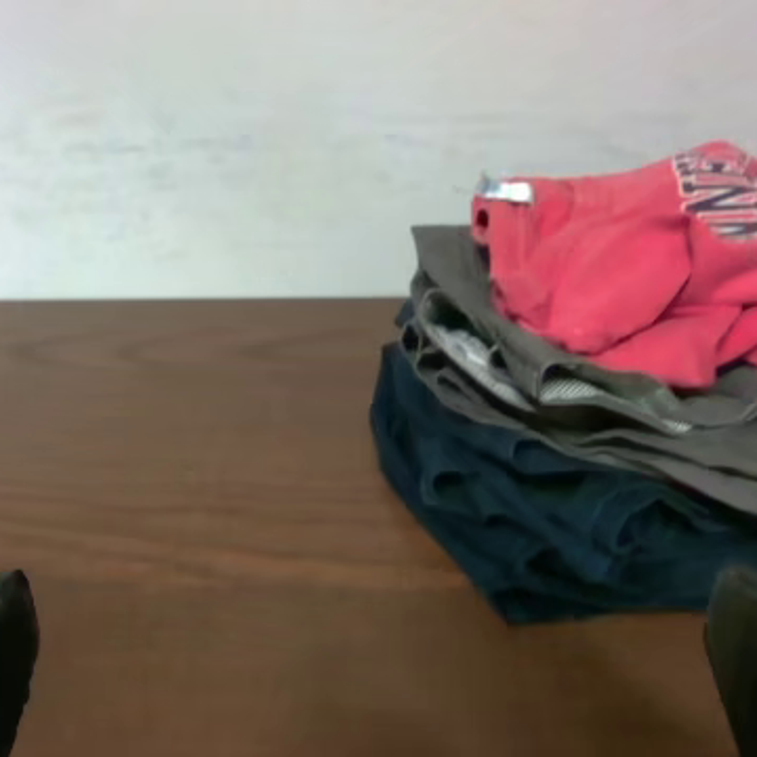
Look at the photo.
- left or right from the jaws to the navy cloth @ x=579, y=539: right
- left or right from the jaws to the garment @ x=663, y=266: right
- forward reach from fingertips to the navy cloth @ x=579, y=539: 17 centimeters
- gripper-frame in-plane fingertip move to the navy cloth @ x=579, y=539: 9 centimeters to the right / 12 centimeters down
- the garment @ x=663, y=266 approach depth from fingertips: 23 centimeters
